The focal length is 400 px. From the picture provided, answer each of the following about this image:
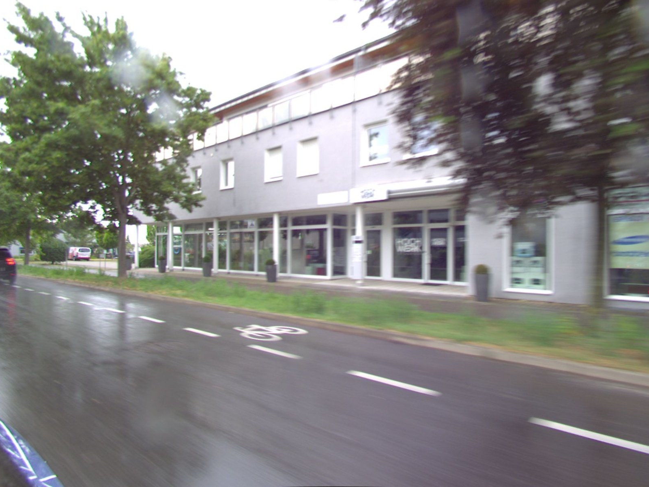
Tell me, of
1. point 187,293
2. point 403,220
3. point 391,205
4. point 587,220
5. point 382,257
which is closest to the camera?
point 587,220

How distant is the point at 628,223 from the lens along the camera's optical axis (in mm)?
9729

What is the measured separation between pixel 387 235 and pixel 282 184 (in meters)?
5.24

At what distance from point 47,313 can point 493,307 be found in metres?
11.2

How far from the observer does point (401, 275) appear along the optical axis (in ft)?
57.7

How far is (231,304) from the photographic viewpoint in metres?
10.2

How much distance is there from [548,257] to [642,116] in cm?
773

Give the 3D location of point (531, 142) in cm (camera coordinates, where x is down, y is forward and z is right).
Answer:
(-186, 753, 392)

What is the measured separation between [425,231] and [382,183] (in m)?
2.82

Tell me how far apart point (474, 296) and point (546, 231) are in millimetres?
3401

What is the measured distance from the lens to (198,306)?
33.7 feet

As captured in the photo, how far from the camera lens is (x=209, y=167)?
73.3 ft

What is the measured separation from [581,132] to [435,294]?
28.1 ft

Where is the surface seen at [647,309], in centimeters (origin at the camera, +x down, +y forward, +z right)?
(151, 930, 761)

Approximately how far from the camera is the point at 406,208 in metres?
15.8

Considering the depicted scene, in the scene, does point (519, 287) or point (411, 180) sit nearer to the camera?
point (519, 287)

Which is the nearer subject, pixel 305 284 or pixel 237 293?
pixel 237 293

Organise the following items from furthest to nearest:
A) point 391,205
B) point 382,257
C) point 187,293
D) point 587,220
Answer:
point 382,257
point 391,205
point 187,293
point 587,220

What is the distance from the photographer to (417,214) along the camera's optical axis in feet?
53.3

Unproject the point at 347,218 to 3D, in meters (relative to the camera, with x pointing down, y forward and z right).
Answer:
(-1.25, 21.27, 1.20)

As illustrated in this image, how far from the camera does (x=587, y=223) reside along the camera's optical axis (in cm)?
1020

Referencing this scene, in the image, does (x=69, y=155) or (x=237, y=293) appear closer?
(x=237, y=293)

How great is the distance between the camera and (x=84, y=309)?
11.0m
